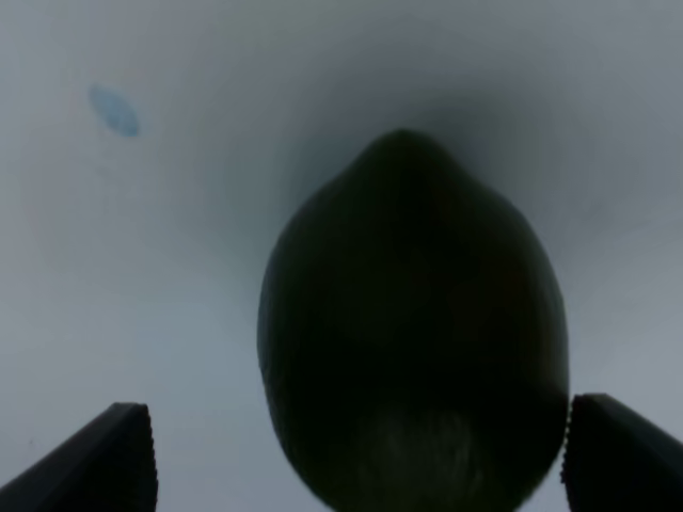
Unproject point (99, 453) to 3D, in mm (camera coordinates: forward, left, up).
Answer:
(98, 37, -29)

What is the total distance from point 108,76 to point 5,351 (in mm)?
87

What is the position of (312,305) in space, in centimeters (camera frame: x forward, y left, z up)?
(10.7, 0.6, -0.8)

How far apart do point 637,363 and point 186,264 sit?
12.4 centimetres

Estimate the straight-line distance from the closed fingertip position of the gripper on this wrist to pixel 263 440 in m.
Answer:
0.082

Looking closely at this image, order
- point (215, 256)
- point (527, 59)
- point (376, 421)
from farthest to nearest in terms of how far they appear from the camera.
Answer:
point (215, 256)
point (527, 59)
point (376, 421)

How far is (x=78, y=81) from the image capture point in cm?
13.9

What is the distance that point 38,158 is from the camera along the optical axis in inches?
5.85

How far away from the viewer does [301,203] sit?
0.154 metres

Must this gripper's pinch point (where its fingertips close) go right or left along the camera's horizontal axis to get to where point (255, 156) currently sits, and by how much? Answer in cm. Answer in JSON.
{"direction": "left", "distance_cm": 2.4}

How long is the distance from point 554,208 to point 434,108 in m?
0.039

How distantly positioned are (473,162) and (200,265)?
0.236ft

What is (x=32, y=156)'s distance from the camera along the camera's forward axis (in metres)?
0.148

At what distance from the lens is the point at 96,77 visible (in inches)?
5.47

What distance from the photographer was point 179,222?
0.516ft

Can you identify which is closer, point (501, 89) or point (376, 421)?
point (376, 421)

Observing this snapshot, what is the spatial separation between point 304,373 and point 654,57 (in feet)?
0.323

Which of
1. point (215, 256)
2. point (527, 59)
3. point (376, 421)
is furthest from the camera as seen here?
point (215, 256)

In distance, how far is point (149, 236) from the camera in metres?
0.159

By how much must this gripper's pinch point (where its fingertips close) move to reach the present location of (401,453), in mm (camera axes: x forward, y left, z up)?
(-23, -5, 0)

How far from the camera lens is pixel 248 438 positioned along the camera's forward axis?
19.6 cm

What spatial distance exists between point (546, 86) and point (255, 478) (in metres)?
0.144

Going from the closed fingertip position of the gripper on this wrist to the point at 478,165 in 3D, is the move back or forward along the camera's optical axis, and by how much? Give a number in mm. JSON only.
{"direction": "forward", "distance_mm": 24}

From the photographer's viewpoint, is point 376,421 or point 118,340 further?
point 118,340

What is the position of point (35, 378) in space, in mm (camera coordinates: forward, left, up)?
(185, 88, -33)

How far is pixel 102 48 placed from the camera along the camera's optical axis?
0.136 meters

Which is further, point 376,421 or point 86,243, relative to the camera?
point 86,243
